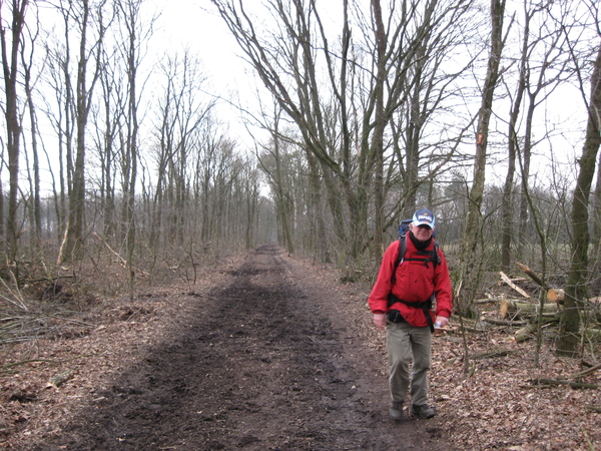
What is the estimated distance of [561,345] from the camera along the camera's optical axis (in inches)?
196

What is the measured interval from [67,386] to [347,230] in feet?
35.0

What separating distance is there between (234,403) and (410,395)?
73.6 inches

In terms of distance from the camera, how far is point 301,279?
712 inches

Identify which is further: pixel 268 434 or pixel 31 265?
pixel 31 265

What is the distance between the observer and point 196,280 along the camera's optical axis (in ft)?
53.9

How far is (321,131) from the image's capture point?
16.2 m

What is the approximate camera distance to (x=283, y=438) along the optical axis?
3.79m

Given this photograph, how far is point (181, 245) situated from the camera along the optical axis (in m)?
20.9

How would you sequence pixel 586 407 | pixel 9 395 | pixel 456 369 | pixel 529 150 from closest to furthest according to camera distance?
pixel 586 407
pixel 9 395
pixel 456 369
pixel 529 150

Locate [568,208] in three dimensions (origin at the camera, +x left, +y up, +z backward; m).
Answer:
(-3.68, 0.23, -5.92)

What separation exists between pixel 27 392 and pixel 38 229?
30.3ft

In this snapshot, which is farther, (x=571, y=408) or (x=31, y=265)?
(x=31, y=265)

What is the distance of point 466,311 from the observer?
7691mm

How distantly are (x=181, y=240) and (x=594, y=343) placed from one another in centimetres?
2116

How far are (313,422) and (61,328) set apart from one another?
16.5ft

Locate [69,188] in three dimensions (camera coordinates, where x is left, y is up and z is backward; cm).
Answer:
(979, 155, -1828)

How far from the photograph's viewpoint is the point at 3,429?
12.2 feet

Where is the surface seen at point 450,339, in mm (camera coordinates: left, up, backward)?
(-2376, -1804, -6844)

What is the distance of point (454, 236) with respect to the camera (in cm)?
1220

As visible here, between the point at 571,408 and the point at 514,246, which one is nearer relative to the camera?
the point at 571,408

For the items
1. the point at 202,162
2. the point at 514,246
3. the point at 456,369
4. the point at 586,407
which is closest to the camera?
the point at 586,407

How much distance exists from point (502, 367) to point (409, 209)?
7594 millimetres
